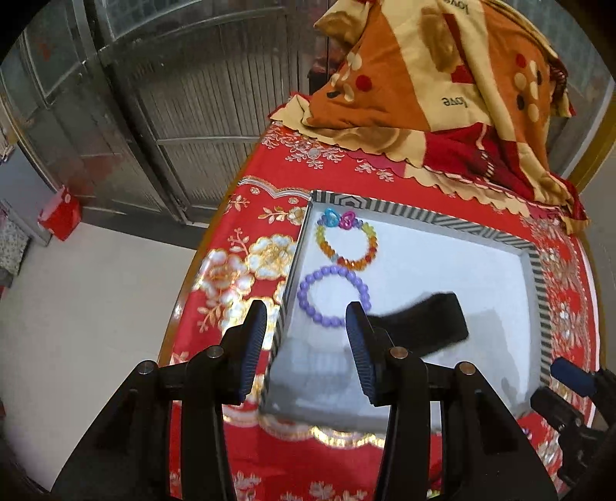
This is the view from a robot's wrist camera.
Operator: Distance from camera: which is greater, the spot at pixel x=415, y=350 or the spot at pixel x=156, y=183?
Robot: The spot at pixel x=156, y=183
Operator: How much distance lies between the spot at pixel x=156, y=183 and the spot at pixel x=239, y=100, point to point? Report lengths in millimetres. Roughly is fine.
Robot: About 647 millimetres
Operator: How far away from the viewer does the spot at pixel x=502, y=323 sit? Report lengths in millimetres. Roughly is fine.
Robot: About 206 millimetres
Operator: depth from camera for the spot at pixel x=268, y=172
Report lengths in millimetres. Roughly is fine.
Robot: About 316 millimetres
